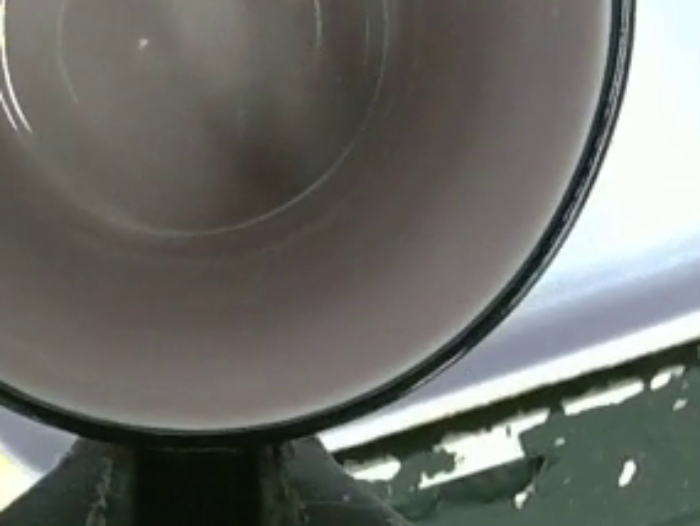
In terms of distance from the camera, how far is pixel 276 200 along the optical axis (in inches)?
5.94

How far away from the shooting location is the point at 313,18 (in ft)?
0.481

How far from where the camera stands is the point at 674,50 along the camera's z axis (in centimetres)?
21.8

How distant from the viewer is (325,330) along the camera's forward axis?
0.399 ft

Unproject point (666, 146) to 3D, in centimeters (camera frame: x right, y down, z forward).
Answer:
(6.8, -2.5, 22.3)

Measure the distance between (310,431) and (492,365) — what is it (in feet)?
0.407

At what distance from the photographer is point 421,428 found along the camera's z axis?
23.4 cm

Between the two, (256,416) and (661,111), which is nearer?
(256,416)

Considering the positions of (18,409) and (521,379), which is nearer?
(18,409)

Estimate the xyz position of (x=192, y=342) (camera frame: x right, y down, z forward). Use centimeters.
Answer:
(-2.0, 1.0, 12.3)

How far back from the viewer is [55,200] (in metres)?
0.138

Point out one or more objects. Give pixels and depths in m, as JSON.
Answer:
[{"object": "mauve cup", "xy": [195, 70], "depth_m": 0.146}]

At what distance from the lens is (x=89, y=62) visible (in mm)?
141

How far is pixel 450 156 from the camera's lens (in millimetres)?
128

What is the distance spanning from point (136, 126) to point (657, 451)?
161mm
